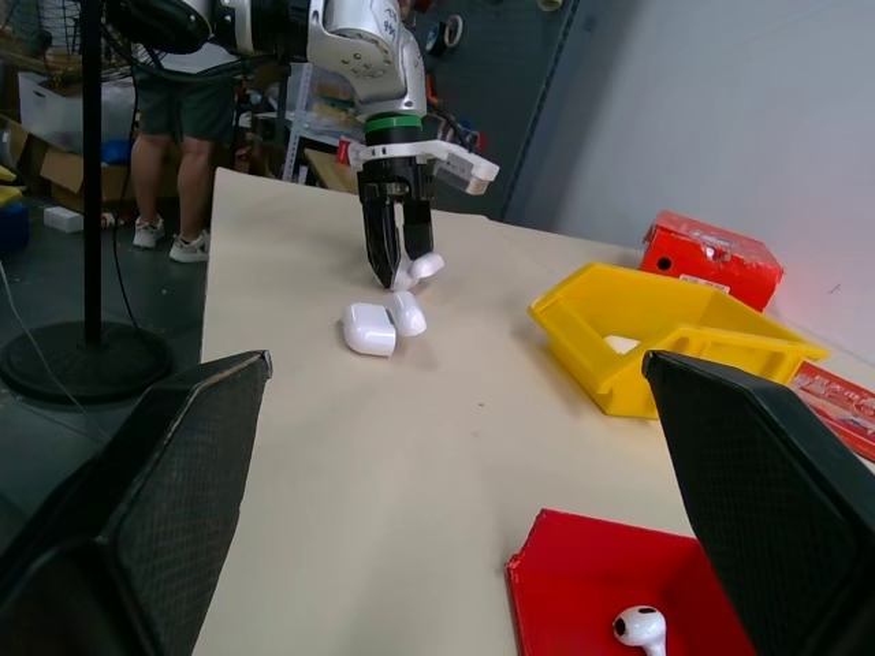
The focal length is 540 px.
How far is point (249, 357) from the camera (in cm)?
9.6
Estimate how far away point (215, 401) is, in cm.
7.7
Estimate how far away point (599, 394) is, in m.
0.37
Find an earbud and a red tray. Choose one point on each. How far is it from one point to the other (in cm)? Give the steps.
Earbud: pixel (639, 627), depth ≈ 20.9 cm
Red tray: pixel (581, 567), depth ≈ 23.3 cm
Gap in the image plane ≈ 2.1 cm
Depth gap = 23.3 - 20.9 = 2.4 cm
Straight-line distance = sqrt(gap in the image plane^2 + depth gap^2) = sqrt(2.1^2 + 2.4^2) = 3.2 cm
